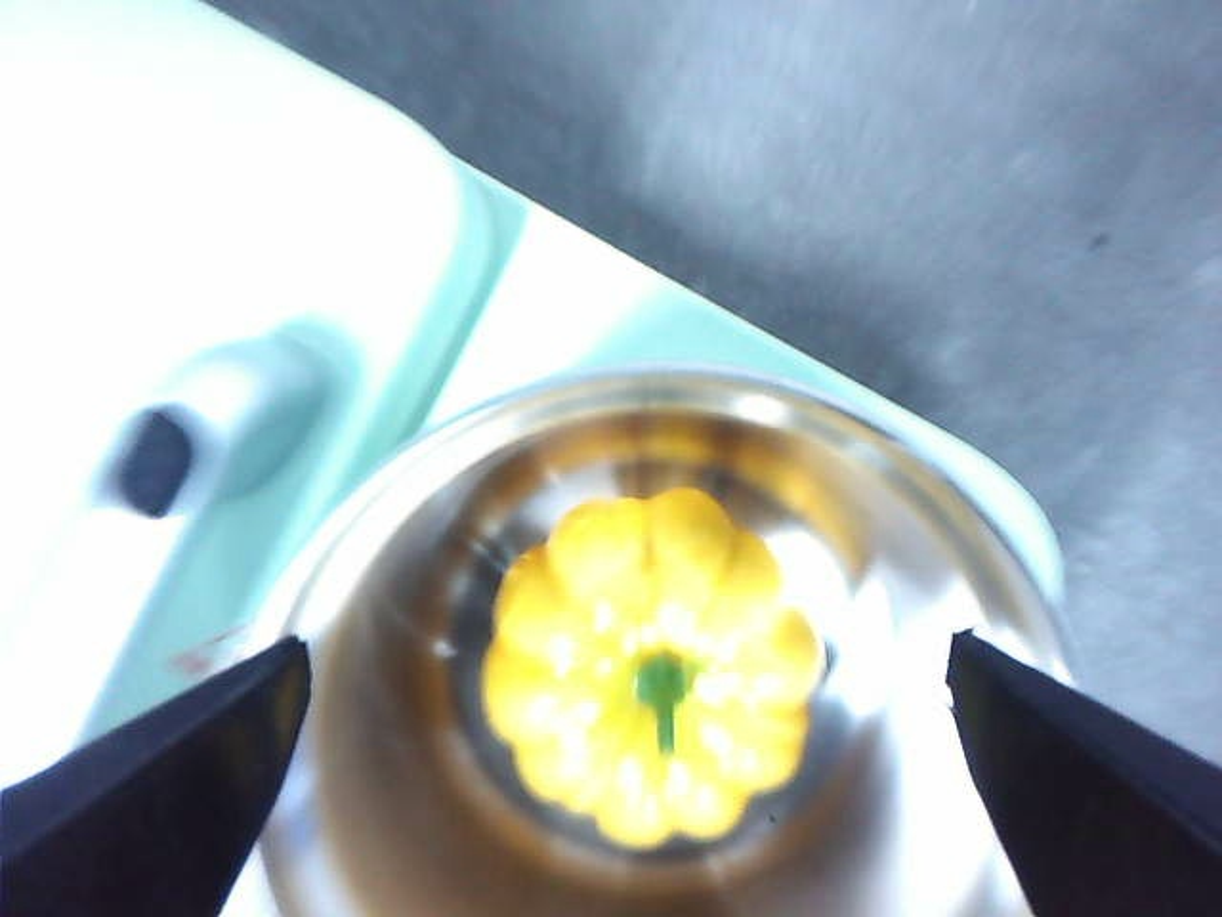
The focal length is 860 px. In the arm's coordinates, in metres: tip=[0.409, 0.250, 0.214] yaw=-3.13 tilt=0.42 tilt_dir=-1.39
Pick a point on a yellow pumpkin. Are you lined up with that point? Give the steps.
Yellow pumpkin: pixel (653, 694)
Where the gripper would land: (649, 605)
Error right in the picture ≈ 0.001 m
Error up in the picture ≈ -0.019 m
Picture right, in the arm's axes = (cos(yaw), sin(yaw)) = (cos(-3.13), sin(-3.13)) = (-1.000, -0.012)
Picture up, in the arm's axes = (-sin(yaw), cos(yaw)) = (0.012, -1.000)
Move = error right * picture right + error up * picture up = 0.001 * (-1.000, -0.012) + (-0.019) * (0.012, -1.000) = (-0.001, 0.019) m
Target = tip + move = (0.409, 0.250) + (-0.001, 0.019) = (0.408, 0.269) m
Distance to move = sqrt((-0.001)^2 + 0.019^2) = 0.019 m
Lined up (within 0.02 m)? 0.019 < 0.02, so yes
